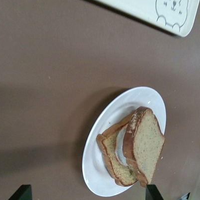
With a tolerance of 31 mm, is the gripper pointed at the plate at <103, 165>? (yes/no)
no
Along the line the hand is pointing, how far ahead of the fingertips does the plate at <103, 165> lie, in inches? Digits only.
7.8
